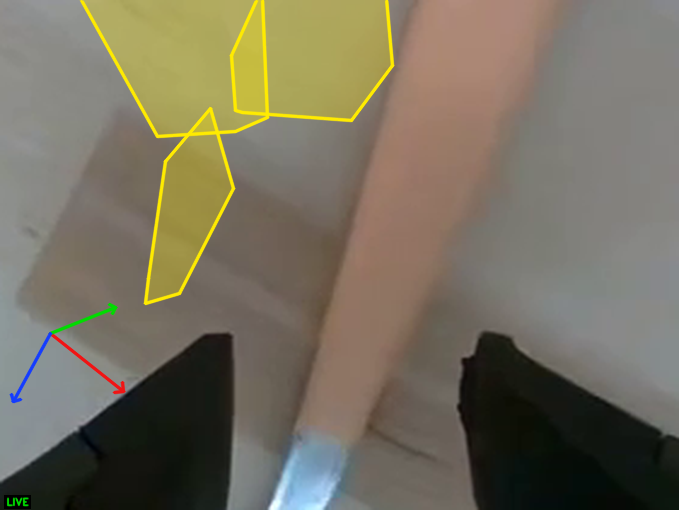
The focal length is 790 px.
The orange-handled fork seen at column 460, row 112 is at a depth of 4.3 inches.
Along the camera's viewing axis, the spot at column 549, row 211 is 4.7 inches out.
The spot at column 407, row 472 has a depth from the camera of 5.2 inches.
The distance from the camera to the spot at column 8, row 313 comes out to 5.0 inches.
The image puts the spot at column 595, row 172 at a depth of 4.6 inches.
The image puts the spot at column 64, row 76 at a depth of 4.5 inches.
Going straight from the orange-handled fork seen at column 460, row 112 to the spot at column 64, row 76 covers 2.3 inches.
